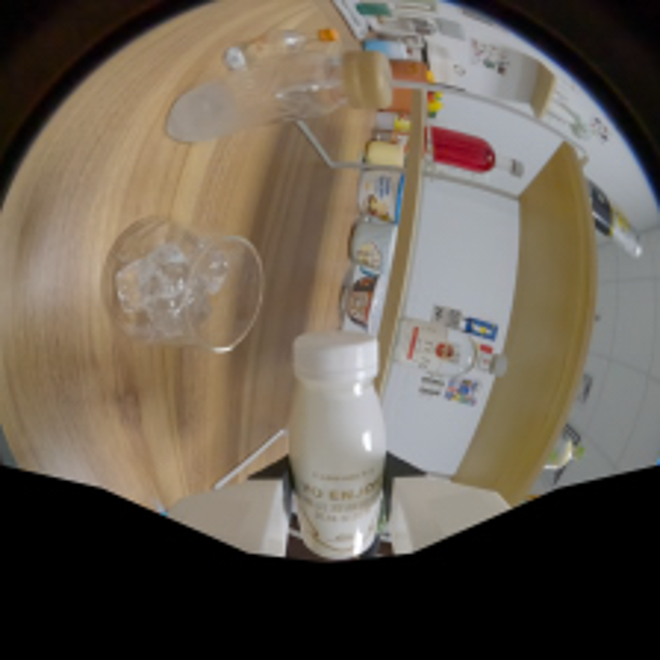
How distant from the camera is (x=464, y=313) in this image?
180.0 cm

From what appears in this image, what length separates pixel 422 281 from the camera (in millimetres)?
1873

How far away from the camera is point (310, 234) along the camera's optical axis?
0.375m

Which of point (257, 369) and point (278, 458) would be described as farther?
point (278, 458)

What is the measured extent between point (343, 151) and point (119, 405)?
1.669ft

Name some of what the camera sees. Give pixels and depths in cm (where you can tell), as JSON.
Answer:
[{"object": "wooden table", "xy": [104, 163]}, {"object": "red container", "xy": [464, 148], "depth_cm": 15.3}, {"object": "white wall panel", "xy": [472, 251], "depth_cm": 172.1}, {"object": "white milk bottle", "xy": [337, 428], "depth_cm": 9.6}, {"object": "empty clear glass vessel", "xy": [222, 107]}]

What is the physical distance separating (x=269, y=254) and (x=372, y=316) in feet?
1.223

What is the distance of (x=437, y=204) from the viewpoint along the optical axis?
1757 millimetres

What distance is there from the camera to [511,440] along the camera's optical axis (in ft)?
0.691

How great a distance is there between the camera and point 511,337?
29.2 cm

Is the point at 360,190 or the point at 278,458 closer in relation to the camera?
the point at 278,458

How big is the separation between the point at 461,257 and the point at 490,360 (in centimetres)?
190.9

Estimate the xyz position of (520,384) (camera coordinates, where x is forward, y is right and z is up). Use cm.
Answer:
(23.3, 21.9, -6.1)

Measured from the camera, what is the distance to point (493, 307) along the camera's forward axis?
172.0cm

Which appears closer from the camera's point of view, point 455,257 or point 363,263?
point 363,263

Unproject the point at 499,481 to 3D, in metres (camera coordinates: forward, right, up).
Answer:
(0.196, 0.184, -0.163)

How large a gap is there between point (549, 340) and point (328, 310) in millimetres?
427

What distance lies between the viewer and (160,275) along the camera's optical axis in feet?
0.342
